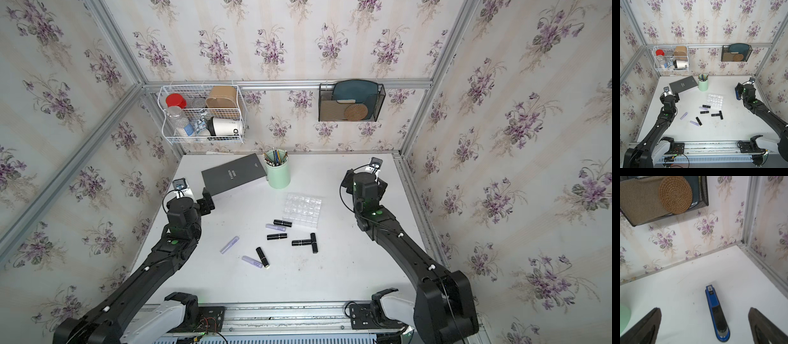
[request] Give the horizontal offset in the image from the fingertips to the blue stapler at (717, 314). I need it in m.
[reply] right by 0.038
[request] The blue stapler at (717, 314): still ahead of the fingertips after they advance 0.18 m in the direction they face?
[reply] Nope
